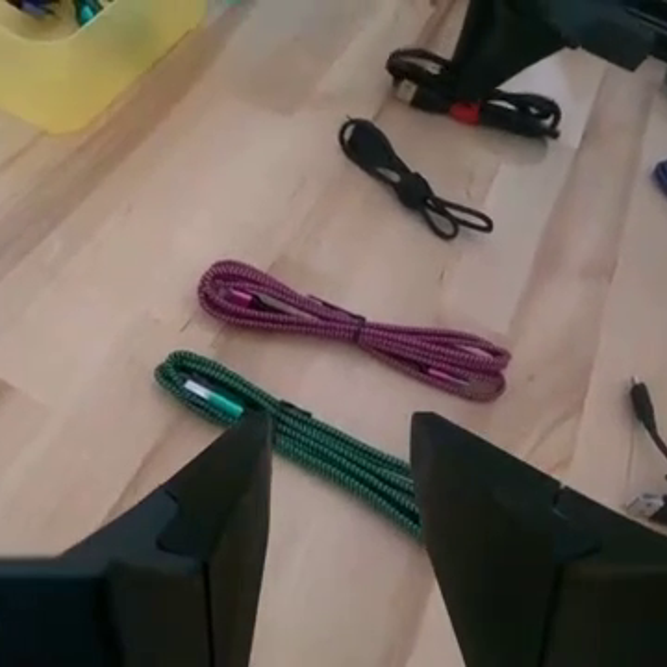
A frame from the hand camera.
the yellow bin at pixel (49, 67) sideways correction:
Left 0.136 m
axial distance tip to the yellow bin at pixel (49, 67):
0.242 m
